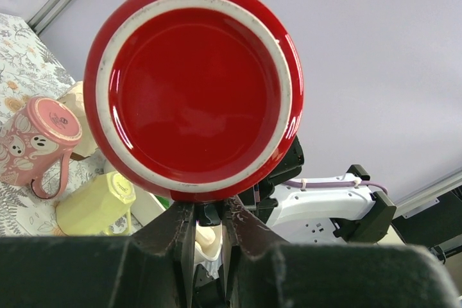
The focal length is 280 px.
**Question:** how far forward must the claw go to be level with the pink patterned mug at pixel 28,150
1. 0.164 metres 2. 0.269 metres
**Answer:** 1. 0.164 metres

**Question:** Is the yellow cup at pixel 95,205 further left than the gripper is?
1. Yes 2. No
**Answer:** 1. Yes

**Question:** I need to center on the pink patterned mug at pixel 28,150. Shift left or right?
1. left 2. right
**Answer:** 1. left

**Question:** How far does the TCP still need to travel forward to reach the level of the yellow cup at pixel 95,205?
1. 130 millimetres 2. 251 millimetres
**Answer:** 1. 130 millimetres

